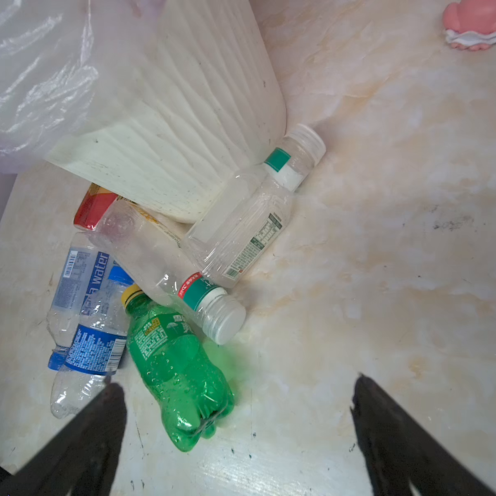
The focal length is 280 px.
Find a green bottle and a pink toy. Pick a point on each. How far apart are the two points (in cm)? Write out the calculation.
Green bottle: pixel (187, 385), depth ≈ 23.7 cm
Pink toy: pixel (479, 23), depth ≈ 23.7 cm
Difference across the image ≈ 38.1 cm
Depth difference = 23.7 - 23.7 = 0.0 cm
Distance = √(difference across the image² + depth difference²) = √(38.1² + 0.0²) = 38.1 cm
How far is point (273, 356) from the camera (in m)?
0.260
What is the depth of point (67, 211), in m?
0.522
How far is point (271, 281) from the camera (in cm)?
28.4
